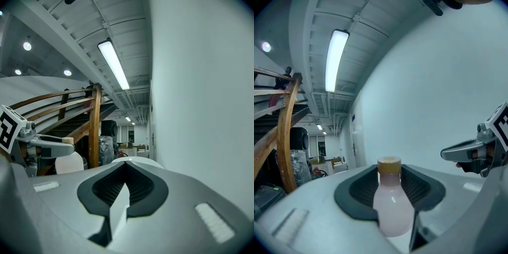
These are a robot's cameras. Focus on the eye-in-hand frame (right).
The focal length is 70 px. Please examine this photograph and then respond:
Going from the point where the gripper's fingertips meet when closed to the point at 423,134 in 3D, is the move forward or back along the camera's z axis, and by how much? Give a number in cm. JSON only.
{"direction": "forward", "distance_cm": 30.4}

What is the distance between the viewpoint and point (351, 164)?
7.271 ft

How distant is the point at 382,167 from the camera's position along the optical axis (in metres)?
0.09

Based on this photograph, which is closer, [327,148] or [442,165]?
[442,165]

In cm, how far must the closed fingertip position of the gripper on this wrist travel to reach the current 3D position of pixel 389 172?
2.9

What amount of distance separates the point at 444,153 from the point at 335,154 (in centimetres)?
456.2

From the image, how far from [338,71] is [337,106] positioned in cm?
117.6

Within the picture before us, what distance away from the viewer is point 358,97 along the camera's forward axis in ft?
4.64

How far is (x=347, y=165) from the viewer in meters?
3.13

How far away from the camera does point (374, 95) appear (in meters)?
0.92

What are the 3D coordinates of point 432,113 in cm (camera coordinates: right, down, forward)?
(29.0, -8.0, 36.7)

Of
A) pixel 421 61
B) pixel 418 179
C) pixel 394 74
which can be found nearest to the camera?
pixel 418 179

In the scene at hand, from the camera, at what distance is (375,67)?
35.91 inches

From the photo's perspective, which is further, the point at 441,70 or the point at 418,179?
the point at 441,70

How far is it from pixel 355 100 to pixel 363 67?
73.7cm

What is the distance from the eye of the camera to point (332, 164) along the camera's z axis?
3385 mm

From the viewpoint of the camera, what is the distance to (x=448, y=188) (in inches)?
9.69

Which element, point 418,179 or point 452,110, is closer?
point 418,179

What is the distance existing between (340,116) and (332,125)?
1.46 meters

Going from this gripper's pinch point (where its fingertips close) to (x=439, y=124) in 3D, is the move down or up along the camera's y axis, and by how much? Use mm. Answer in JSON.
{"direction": "up", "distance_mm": 70}

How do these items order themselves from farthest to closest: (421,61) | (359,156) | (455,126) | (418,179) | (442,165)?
(359,156), (421,61), (442,165), (455,126), (418,179)

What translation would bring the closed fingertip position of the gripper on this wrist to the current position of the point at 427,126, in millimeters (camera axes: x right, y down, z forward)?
(254, -60, 284)

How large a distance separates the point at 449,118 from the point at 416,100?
0.776 ft

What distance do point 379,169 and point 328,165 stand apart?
5.49 meters

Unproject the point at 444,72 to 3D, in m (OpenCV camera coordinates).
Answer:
(0.345, -0.314, 0.280)

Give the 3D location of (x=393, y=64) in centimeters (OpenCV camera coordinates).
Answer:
(10.7, -63.5, 62.4)

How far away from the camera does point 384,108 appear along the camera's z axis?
0.75m
